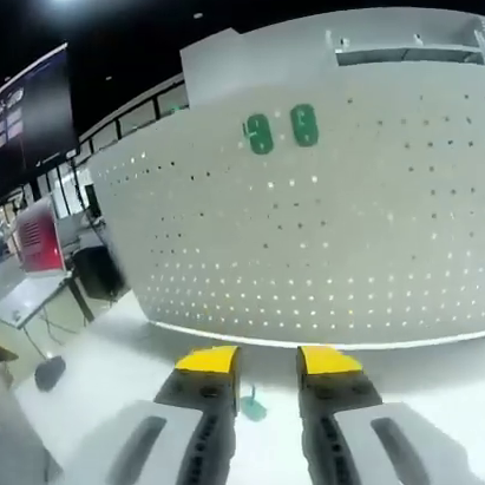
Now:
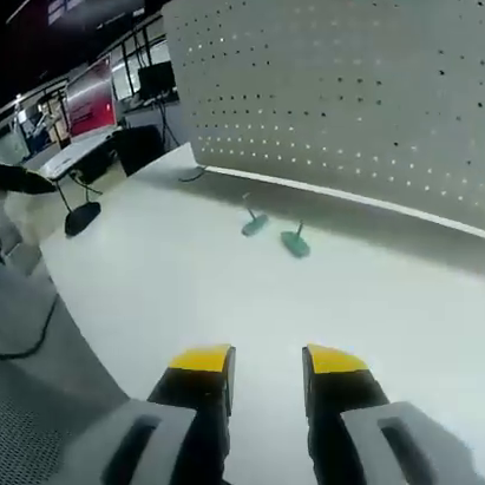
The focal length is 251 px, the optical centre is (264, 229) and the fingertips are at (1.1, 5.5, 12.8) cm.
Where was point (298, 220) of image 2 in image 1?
[251, 381]
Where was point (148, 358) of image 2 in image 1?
out of view
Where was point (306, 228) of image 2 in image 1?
[259, 390]
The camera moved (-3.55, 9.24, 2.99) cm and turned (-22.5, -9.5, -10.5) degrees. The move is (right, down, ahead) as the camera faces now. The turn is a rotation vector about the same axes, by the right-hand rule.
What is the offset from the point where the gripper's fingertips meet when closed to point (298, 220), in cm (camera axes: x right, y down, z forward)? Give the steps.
Match in image 1: (251, 381)
Lens distortion: too large to triangulate
Depth ~ 34.2 cm
Right of the camera = (x - centre x) * depth / focal length = (298 - 264) * 34.2 / 251 = 4.6 cm
Down from the camera = (y - centre y) * depth / focal length = (220 - 229) * 34.2 / 251 = -1.2 cm
Offset = (right, down, depth) - fingertips = (4.6, -1.2, 34.2) - (1.1, 5.5, 12.8) = (3.5, -6.7, 21.4) cm
Would the fingertips close on that exact spot? no
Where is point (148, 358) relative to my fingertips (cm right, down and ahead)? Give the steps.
Match in image 1: out of view, so can't triangulate
Depth ~ 20.5 cm
Right of the camera ~ -11.6 cm
Down from the camera ~ 12.7 cm
Offset = (right, down, depth) - fingertips = (-11.6, 12.7, 20.5) - (1.1, 5.5, 12.8) = (-12.7, 7.2, 7.7) cm
Would the fingertips close on that exact spot? no
